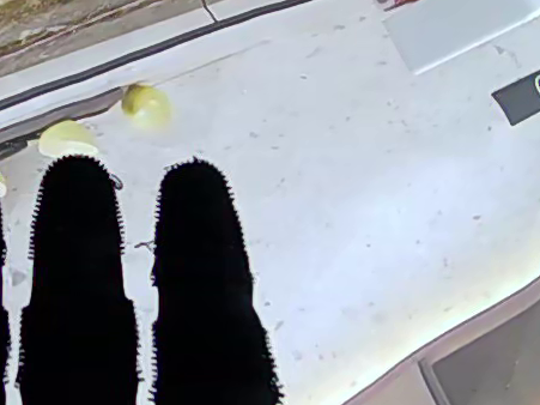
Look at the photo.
Point (196, 135) is at a depth of 0.570 meters.
Point (449, 349) is at a depth of 0.624 meters.
Point (459, 60) is at a depth of 0.750 meters.
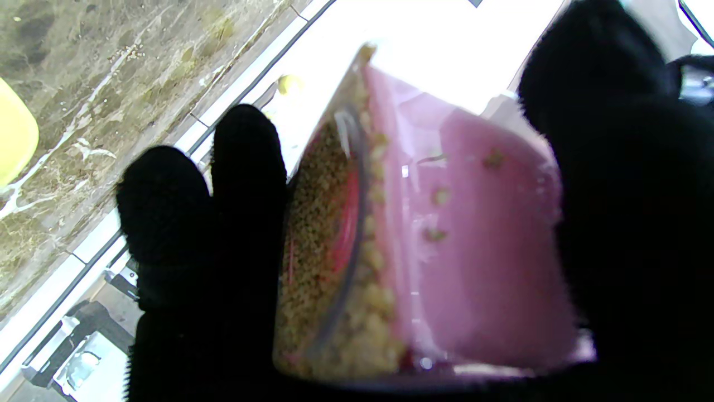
Point (384, 18) is at a depth of 0.541 meters.
Point (177, 110) is at a depth of 0.379 meters.
Point (20, 342) is at a depth of 0.377 meters.
